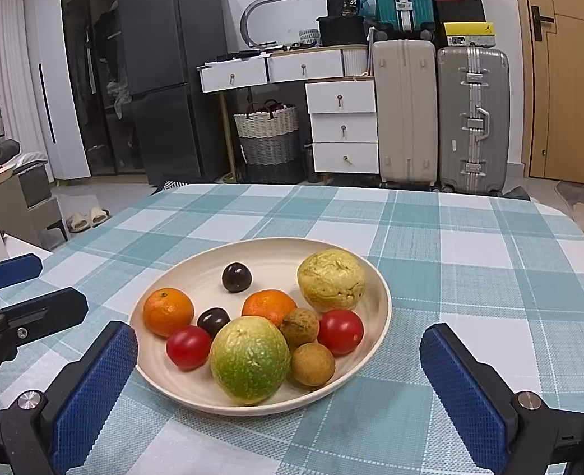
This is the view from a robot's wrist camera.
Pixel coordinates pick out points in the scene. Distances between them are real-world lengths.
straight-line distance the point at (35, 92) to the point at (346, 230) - 156.5 in
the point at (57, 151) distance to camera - 116.0 in
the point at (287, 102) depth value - 83.3 in
